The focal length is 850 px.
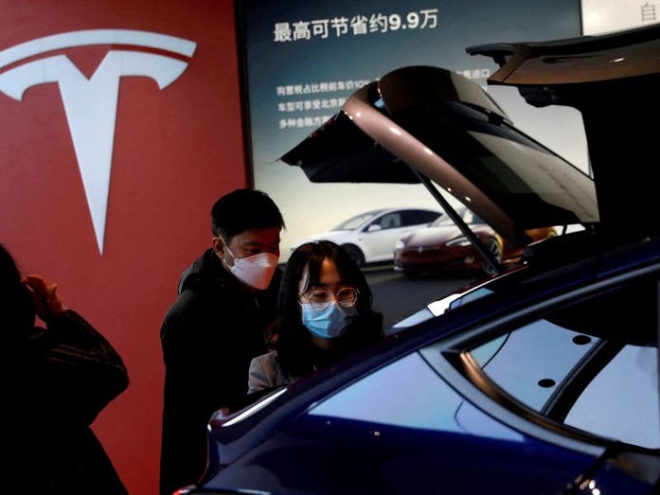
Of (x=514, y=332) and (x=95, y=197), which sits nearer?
(x=514, y=332)

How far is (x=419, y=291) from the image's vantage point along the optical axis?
13.4 feet

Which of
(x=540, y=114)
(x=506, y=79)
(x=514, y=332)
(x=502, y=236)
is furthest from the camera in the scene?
(x=540, y=114)

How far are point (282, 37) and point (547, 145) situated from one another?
1398mm

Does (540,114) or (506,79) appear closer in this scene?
(506,79)

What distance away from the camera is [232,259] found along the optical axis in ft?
8.77

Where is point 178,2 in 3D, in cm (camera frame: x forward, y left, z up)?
(431, 77, 124)

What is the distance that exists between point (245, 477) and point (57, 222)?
11.2 ft

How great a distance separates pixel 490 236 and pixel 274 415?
263 centimetres

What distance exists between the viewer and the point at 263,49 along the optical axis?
424 centimetres

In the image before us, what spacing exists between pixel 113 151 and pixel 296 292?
2461 mm

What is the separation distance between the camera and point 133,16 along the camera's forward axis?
14.3 feet

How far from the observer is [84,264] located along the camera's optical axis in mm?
4556

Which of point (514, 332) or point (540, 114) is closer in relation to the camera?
point (514, 332)

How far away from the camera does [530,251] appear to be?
1574 millimetres

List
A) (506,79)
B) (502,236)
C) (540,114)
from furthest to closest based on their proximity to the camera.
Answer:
(540,114) → (502,236) → (506,79)

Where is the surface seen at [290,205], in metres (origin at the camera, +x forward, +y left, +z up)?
(4.24, 0.20, 0.21)

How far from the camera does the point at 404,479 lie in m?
1.34

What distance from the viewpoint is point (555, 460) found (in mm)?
1261

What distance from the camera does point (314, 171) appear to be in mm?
2540

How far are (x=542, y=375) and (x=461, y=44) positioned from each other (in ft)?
8.62

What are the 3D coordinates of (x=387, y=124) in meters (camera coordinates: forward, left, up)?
(2.07, -0.14, 0.30)

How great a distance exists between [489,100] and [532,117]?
1.54 m
